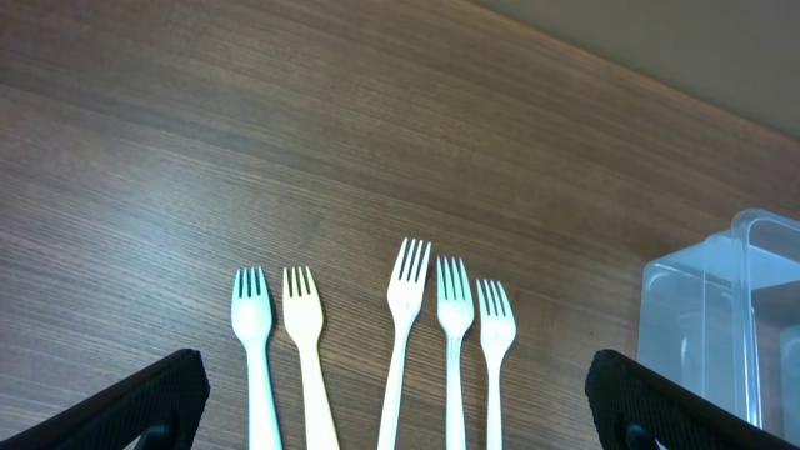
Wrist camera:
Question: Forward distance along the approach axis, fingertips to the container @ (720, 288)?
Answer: about 15.5 centimeters

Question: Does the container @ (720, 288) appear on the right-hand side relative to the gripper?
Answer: yep

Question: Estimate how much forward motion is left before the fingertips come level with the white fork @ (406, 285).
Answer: about 18.4 centimeters

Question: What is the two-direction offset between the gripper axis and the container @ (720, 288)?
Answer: right 21.7 centimeters, down 8.5 centimeters

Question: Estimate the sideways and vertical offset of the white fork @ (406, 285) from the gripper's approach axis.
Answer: right 0.5 centimeters, down 10.2 centimeters

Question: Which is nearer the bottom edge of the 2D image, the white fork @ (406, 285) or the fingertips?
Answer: the fingertips

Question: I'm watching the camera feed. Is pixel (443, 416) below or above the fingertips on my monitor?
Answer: below

